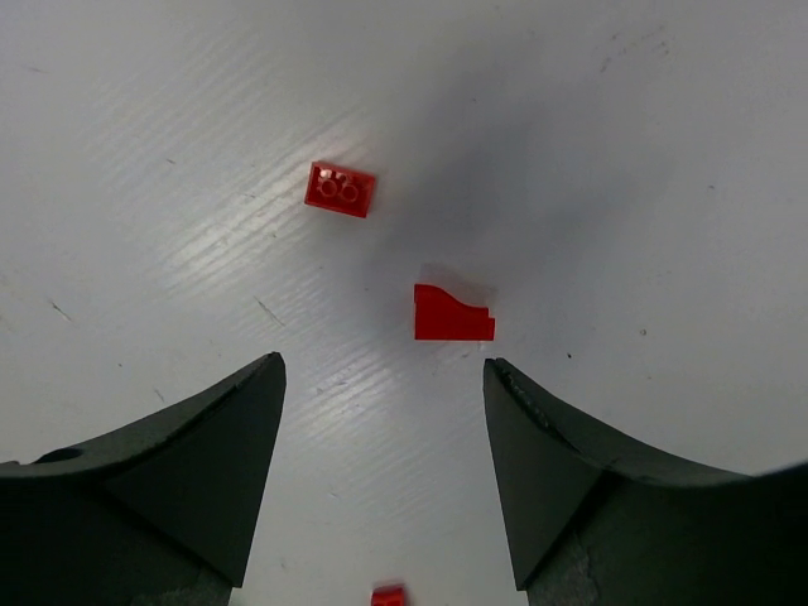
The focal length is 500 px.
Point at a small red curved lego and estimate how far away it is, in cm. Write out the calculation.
Pixel: (445, 318)
Edge pixels: (415, 312), (489, 312)
Span in pixels = 489 - 415 = 74 px
Physical span ≈ 3.1 cm
Distance from the camera = focal length × physical span / span in pixels = 500 × 3.1 / 74 = 20.9 cm
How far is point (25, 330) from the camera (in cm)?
20.8
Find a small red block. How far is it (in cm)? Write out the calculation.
Pixel: (341, 190)
Edge pixels: (309, 181), (371, 197)
Span in pixels = √((371 - 309)² + (197 - 181)²) = 64 px
Physical span ≈ 2.4 cm
Distance from the camera = focal length × physical span / span in pixels = 500 × 2.4 / 64 = 18.8 cm
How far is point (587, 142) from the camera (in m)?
0.19
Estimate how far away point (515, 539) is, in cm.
11.0
